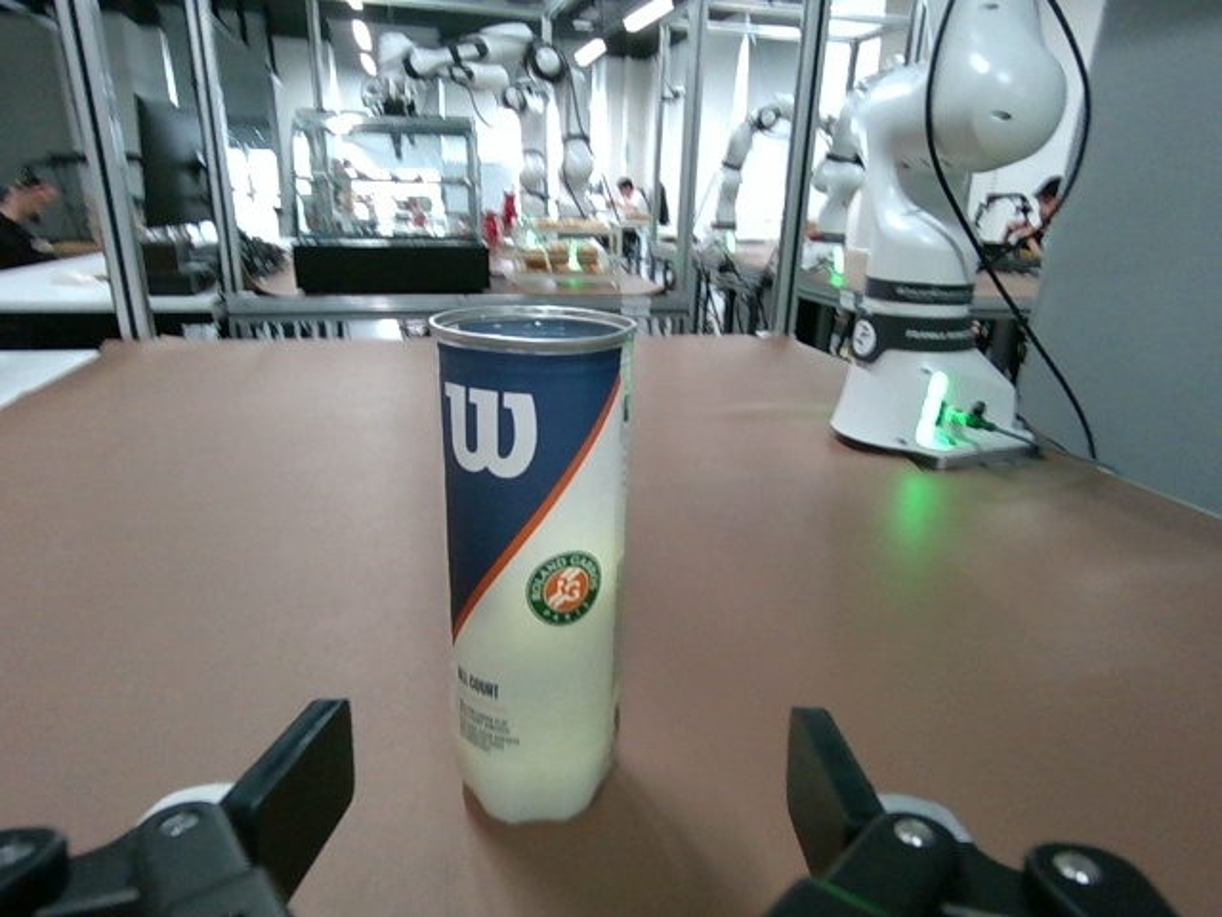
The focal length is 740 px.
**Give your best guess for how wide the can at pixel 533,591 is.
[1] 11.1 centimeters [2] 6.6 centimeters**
2

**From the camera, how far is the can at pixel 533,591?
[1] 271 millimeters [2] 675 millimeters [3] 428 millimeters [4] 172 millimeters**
1

